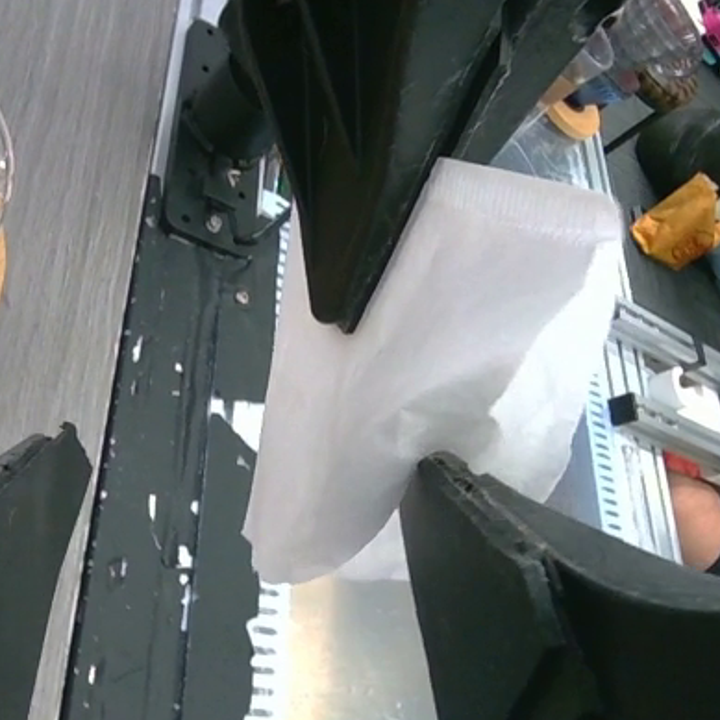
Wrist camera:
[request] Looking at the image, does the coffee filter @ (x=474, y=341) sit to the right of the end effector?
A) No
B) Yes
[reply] B)
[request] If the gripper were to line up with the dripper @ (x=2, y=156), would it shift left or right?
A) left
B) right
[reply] A)
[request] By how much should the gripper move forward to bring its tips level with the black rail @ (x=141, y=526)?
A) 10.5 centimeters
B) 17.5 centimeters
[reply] A)
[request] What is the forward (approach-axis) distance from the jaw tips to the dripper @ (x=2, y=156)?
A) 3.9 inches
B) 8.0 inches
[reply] A)
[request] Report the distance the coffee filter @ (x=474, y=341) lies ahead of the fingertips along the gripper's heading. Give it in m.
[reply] 0.007 meters
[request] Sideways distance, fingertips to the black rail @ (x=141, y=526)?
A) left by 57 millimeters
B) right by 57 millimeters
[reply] A)
